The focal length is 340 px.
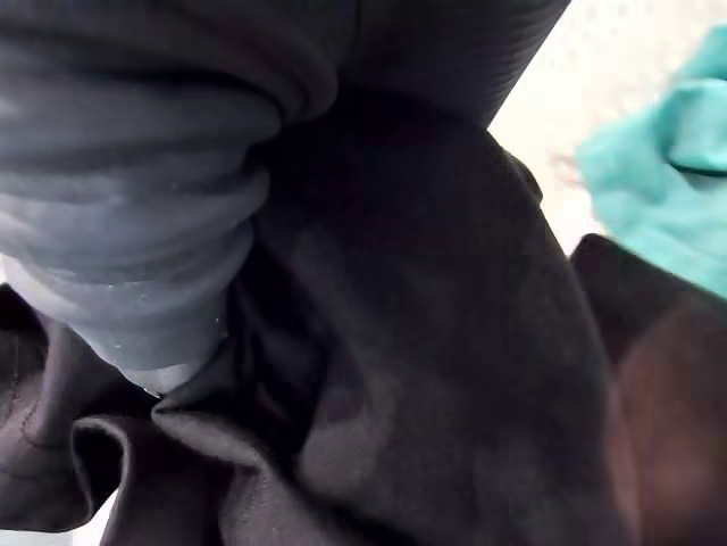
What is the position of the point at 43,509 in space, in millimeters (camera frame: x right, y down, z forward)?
(-84, 60, 91)

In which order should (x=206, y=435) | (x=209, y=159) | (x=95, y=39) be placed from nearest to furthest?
(x=95, y=39) < (x=209, y=159) < (x=206, y=435)

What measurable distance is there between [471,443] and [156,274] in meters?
0.07

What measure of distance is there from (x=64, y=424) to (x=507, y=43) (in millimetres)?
140

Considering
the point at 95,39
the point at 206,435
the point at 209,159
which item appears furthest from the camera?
the point at 206,435

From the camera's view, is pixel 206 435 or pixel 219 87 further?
pixel 206 435

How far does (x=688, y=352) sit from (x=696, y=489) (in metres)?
0.04

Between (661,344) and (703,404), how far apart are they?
0.03 m

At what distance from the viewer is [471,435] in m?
0.08

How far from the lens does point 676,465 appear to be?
93 millimetres

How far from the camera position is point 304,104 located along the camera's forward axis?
0.05 metres

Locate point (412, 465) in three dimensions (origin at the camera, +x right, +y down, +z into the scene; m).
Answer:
(0.013, 0.038, 0.073)

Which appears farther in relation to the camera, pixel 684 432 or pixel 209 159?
pixel 684 432

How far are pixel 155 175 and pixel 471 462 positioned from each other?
0.275 feet

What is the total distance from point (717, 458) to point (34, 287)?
0.530 ft

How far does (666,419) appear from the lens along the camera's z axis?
0.10 m

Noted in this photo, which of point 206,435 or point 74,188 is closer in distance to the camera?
point 74,188

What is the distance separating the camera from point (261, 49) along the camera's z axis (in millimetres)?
38

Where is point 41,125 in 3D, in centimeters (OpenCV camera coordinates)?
(-3.5, -1.8, 3.8)

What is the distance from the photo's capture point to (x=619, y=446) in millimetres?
91

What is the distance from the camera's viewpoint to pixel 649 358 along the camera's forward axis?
11.9cm

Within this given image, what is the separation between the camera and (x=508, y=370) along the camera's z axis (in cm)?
8.2

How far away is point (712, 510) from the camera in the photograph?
0.08 meters
